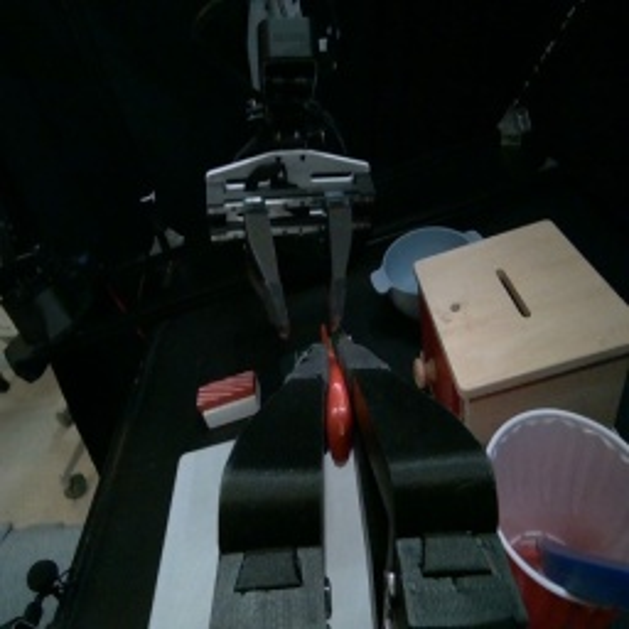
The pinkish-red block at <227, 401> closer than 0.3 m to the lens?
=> no
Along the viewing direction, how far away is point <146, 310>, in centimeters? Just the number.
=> 70.6
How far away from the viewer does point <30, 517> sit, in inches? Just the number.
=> 50.3
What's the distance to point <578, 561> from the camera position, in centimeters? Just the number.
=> 21.0
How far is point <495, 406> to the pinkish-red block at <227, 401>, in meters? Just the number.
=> 0.324
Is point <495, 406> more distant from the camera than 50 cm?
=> no
